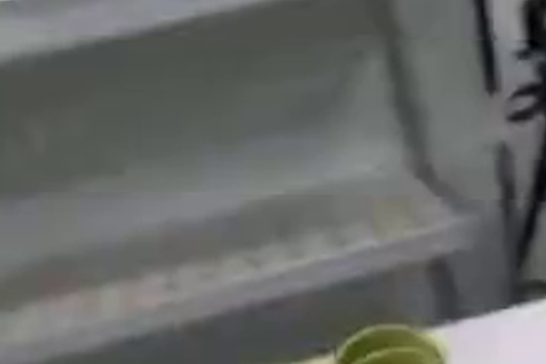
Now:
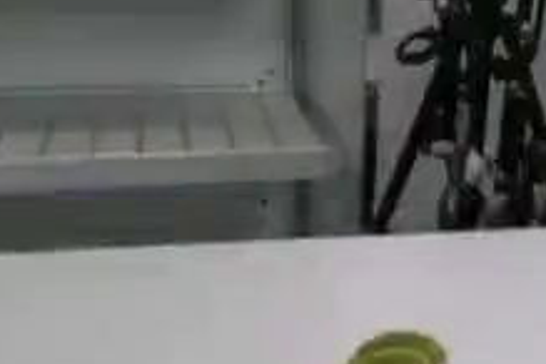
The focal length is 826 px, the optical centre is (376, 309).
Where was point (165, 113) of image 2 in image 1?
[310, 219]
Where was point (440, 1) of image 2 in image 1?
[536, 58]
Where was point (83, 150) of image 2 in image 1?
[248, 269]
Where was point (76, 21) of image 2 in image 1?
[211, 154]
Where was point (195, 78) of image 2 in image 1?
[323, 179]
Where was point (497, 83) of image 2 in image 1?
out of view
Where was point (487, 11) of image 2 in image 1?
out of view
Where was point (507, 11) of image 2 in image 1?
out of view
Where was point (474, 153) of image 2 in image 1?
out of view
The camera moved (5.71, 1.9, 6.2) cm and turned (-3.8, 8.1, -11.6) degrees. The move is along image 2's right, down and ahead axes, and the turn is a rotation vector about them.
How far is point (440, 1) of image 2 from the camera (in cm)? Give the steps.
In image 1: (536, 58)
Lens distortion: small
Corrected for the turn = (536, 58) rotated by (3.8, -8.1, 11.6) degrees = (473, 29)
Disparity in x = 473 − 440 = 33 px
Pixels from centre = 473 − 376 = 97 px
Depth = (focal length × move right − pixels from centre × move ahead) ÷ disparity = (826 × 5.71 − 97 × 6.2) ÷ 33 = (4716.46 − 601.4) ÷ 33 = 4115.06 ÷ 33 = 124.7 cm
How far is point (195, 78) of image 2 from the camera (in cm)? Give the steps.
In image 1: (323, 179)
Lens distortion: small
Corrected for the turn = (323, 179) rotated by (3.8, -8.1, 11.6) degrees = (237, 99)
Disparity in x = 237 − 195 = 42 px
Pixels from centre = 237 − 376 = -139 px
Depth = (focal length × move right − pixels from centre × move ahead) ÷ disparity = (826 × 5.71 − (-139) × 6.2) ÷ 42 = (4716.46 − (-861.8)) ÷ 42 = 5578.26 ÷ 42 = 132.8 cm
